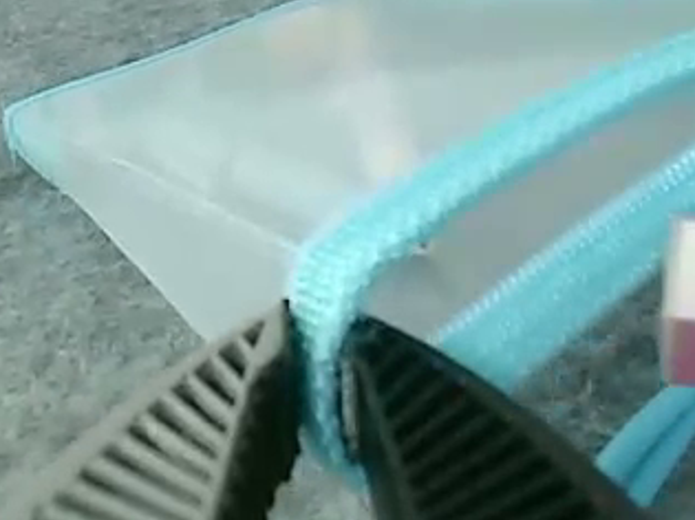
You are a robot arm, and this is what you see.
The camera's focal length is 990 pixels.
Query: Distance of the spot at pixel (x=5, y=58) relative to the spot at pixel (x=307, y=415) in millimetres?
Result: about 278 mm
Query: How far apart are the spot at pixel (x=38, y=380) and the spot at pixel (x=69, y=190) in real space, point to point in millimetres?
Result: about 63 mm
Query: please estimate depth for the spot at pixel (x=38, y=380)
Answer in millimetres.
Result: about 264 mm
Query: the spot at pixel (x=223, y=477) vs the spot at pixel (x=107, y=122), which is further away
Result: the spot at pixel (x=107, y=122)
